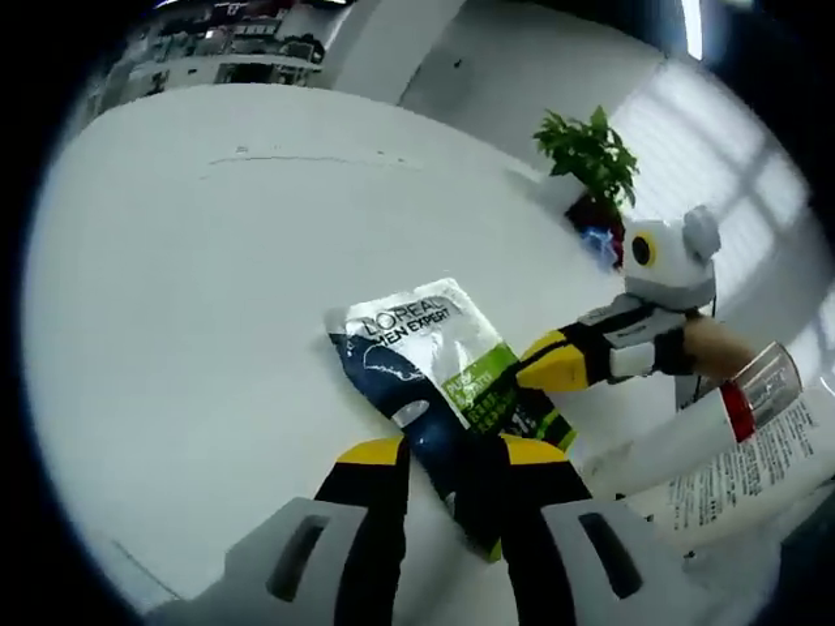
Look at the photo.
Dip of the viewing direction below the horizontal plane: 43 degrees
